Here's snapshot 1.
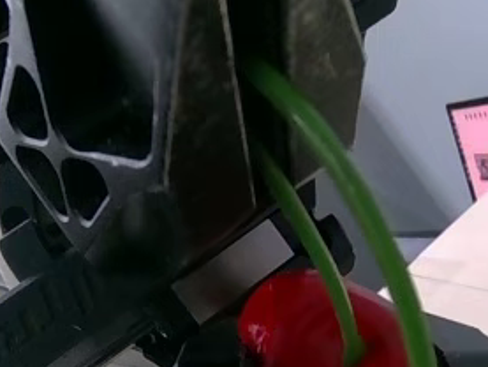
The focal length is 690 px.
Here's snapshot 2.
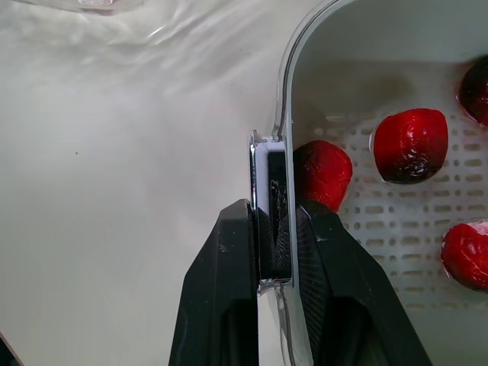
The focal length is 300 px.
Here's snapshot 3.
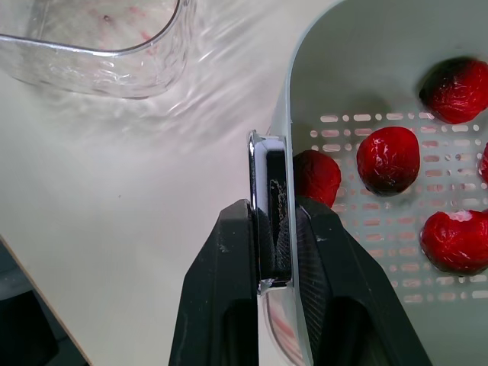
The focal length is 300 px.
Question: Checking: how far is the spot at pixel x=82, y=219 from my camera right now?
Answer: 21.9 centimeters

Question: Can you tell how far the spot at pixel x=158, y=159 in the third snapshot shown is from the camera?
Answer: 22.8 centimeters

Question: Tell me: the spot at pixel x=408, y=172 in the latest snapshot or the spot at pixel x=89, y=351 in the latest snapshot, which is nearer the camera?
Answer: the spot at pixel x=408, y=172 in the latest snapshot

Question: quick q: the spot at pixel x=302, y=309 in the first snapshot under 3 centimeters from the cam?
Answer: no

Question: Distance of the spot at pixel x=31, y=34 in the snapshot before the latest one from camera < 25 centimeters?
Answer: yes

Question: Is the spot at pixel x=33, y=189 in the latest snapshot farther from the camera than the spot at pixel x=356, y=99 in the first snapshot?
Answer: yes

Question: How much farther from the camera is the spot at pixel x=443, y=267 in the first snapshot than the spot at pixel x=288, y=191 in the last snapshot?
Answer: 55.4 centimeters

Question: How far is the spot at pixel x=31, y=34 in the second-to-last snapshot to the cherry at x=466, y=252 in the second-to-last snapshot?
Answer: 24.5 centimeters

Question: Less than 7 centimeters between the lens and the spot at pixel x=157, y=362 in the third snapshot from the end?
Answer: no

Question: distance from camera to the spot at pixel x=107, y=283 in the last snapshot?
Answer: 21.4 centimeters

